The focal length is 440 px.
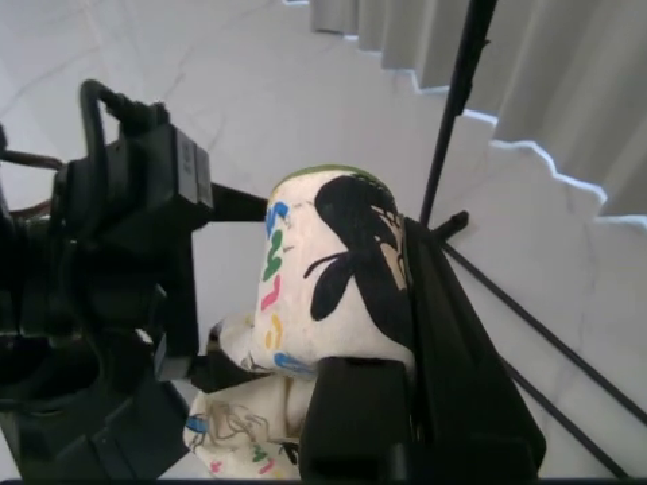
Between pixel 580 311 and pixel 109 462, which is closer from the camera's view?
pixel 109 462

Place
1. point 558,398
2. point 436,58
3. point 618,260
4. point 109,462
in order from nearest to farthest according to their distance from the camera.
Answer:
point 109,462
point 558,398
point 618,260
point 436,58

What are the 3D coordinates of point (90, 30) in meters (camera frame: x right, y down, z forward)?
(-0.964, -0.885, 1.863)

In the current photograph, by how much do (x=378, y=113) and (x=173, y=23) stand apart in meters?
1.033

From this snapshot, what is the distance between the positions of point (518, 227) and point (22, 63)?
6.115 feet

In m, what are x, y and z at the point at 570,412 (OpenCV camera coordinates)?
(0.539, 0.372, 0.899)

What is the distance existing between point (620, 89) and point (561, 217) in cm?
37.5

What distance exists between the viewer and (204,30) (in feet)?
6.127

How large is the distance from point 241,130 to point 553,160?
1.033 m

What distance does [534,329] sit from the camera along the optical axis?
102.0cm

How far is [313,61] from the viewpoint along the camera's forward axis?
1.717 metres

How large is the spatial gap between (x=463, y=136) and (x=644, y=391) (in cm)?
91.9

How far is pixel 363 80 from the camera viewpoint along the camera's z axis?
5.378ft

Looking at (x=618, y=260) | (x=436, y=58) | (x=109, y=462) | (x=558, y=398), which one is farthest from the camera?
(x=436, y=58)

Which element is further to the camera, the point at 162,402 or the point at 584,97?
the point at 584,97

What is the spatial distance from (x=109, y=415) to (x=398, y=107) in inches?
54.13

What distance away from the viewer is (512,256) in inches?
45.82

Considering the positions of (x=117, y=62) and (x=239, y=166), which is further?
(x=117, y=62)

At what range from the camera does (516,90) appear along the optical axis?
1.312 m

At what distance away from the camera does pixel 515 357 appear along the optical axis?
3.223 feet

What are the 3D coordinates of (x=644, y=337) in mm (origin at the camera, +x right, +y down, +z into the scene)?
(795, 236, 1005)

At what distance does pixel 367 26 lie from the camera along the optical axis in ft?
5.493

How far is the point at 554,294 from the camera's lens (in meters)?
1.085
